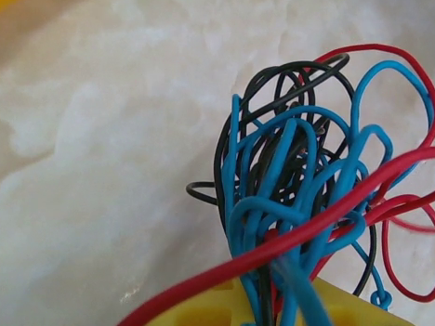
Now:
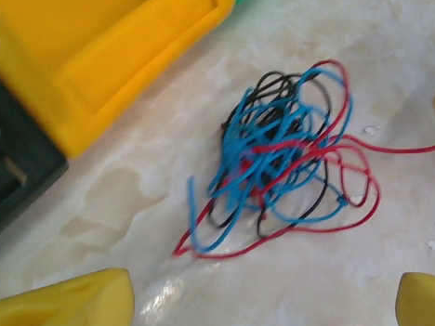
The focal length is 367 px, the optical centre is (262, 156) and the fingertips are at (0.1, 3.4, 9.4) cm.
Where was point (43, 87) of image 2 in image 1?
out of view
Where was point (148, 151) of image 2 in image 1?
[26, 97]
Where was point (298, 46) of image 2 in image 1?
out of view
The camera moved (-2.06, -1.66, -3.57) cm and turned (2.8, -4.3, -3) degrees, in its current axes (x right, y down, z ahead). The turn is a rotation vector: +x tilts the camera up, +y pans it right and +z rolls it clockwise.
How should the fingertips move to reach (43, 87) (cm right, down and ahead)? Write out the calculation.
In image 1: out of view, so can't triangulate
Depth ~ 11.8 cm
Right of the camera = (x - centre x) * depth / focal length = (43 - 262) * 11.8 / 367 = -7.0 cm
Down from the camera = (y - centre y) * depth / focal length = (87 - 156) * 11.8 / 367 = -2.2 cm
From the fingertips = (right, down, depth) - fingertips = (-7.0, -2.2, 11.8) - (0.1, 3.4, 9.4) = (-7.1, -5.6, 2.4) cm
Between the fingers? no
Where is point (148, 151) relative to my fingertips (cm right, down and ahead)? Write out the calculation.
In image 1: (26, 97)
Lens distortion: small
With the camera's turn undone = (26, 97) rotated by (-2.8, 4.3, 3) degrees = (67, 106)
Disparity in x = 67 - 148 = -81 px
Pixels from centre = 67 - 262 = -195 px
Depth = (focal length * move right - pixels from centre * move ahead) / disparity = (367 * (-2.06) - (-195) * (-3.57)) / (-81) = (-756.02 - 696.15) / (-81) = -1452.17 / (-81) = 17.9 cm
Right of the camera = (x - centre x) * depth / focal length = (148 - 262) * 17.9 / 367 = -5.6 cm
Down from the camera = (y - centre y) * depth / focal length = (151 - 156) * 17.9 / 367 = -0.2 cm
From the fingertips = (right, down, depth) - fingertips = (-5.6, -0.2, 17.9) - (0.1, 3.4, 9.4) = (-5.7, -3.6, 8.5) cm
Between the fingers? no
